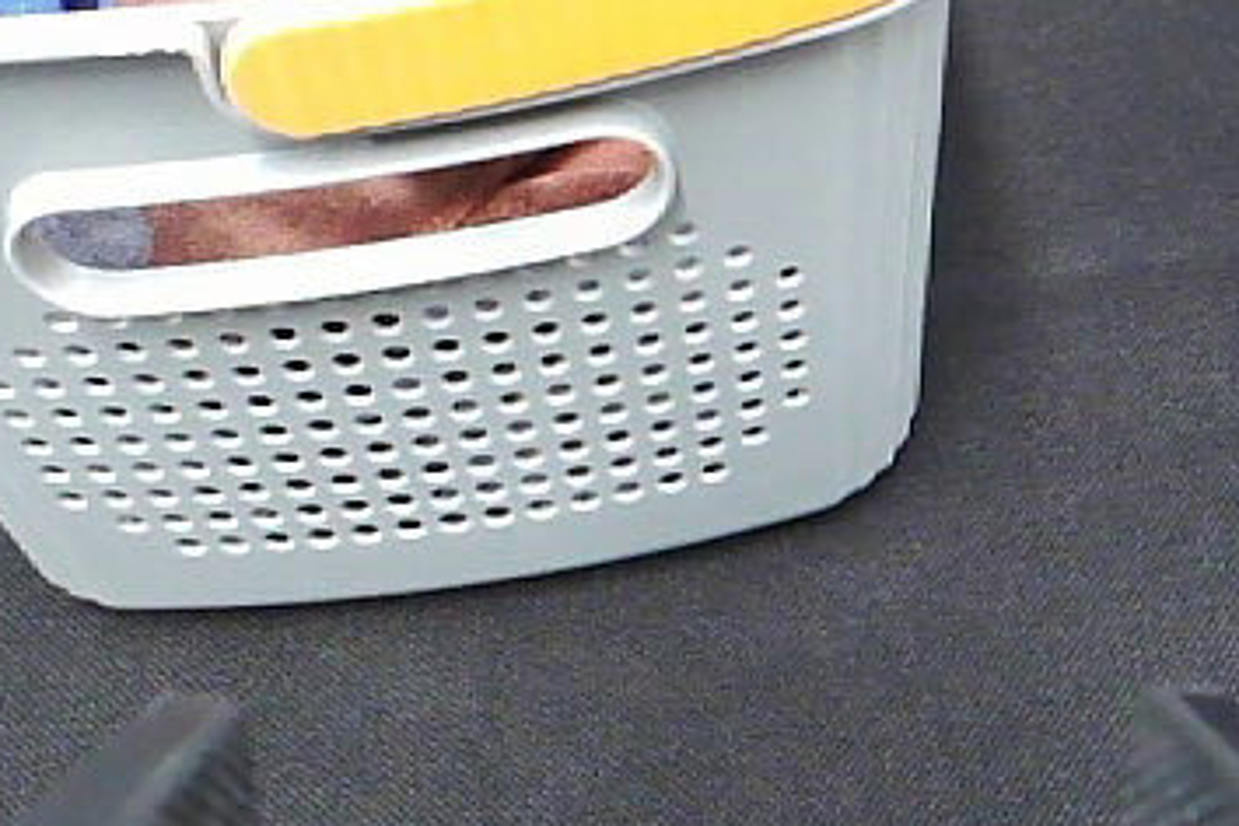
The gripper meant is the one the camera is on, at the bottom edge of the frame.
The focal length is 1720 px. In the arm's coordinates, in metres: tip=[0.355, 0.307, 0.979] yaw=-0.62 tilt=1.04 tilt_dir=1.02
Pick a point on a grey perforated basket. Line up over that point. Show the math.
Grey perforated basket: pixel (442, 411)
Going straight down, the gripper lands: below the image
Offset right in the image ≈ -0.067 m
Offset up in the image ≈ 0.173 m
Image right, in the arm's axes = (cos(yaw), sin(yaw)) = (cos(-0.62), sin(-0.62)) = (0.814, -0.581)
Image up, in the arm's axes = (-sin(yaw), cos(yaw)) = (0.581, 0.814)
Move = offset right × image right + offset up × image up = -0.067 × (0.814, -0.581) + 0.173 × (0.581, 0.814) = (0.046, 0.180) m
New position = tip + move = (0.355, 0.307) + (0.046, 0.180) = (0.401, 0.487) m
Length of the move = √(0.046² + 0.180²) = 0.186 m
Lined up to begin with (within 0.02 m)? 0.186 ≥ 0.02, so no
